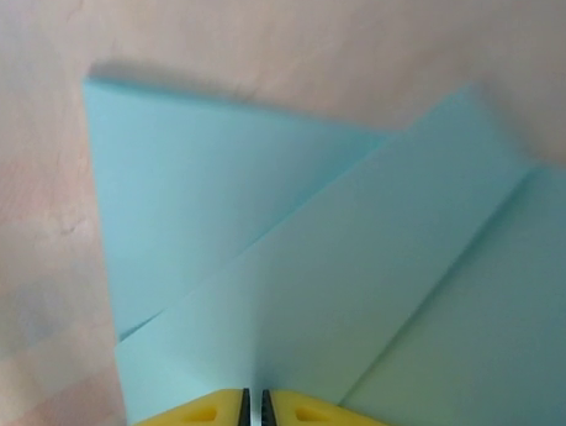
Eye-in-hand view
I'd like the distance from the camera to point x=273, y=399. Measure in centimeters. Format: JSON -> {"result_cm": 8.2}
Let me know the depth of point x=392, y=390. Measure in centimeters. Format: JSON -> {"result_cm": 7.3}
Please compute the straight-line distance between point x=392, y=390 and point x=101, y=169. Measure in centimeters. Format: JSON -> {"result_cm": 7.4}
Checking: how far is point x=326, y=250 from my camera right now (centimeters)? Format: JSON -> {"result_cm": 7.3}
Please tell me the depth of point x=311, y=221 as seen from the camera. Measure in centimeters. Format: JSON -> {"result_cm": 7.3}
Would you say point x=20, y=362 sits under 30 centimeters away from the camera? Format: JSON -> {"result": true}
